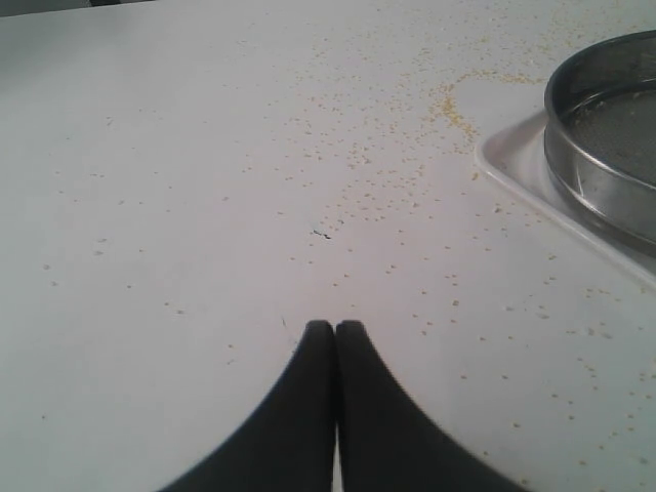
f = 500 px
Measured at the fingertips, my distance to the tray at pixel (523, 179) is 261 millimetres.
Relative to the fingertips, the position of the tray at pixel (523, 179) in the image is higher.
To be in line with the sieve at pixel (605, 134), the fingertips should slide 189 millimetres to the right.
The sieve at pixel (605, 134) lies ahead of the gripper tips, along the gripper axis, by 247 millimetres.
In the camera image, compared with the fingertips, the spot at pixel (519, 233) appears higher.
